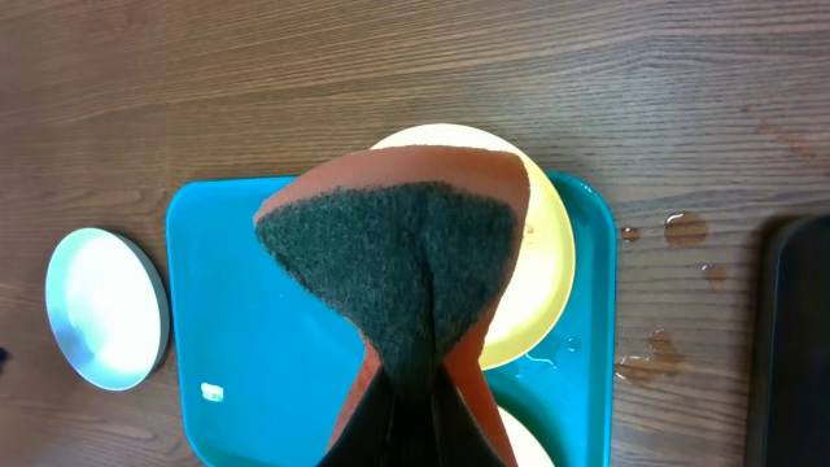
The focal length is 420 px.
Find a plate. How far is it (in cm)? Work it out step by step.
Position in the image: (108, 311)
Edge pixels: (81, 230), (133, 385)
Size in the image = √((133 − 81)² + (385 − 230)²) = 163 px
True size ≈ 18.6 cm
Distance = focal length × true size ÷ size in the image = 420 × 18.6 ÷ 163 = 47.9 cm
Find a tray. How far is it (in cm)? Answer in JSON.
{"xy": [269, 350], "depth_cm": 40.9}
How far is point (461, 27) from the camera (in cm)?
31.5
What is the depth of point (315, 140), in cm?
36.9
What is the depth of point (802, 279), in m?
0.25
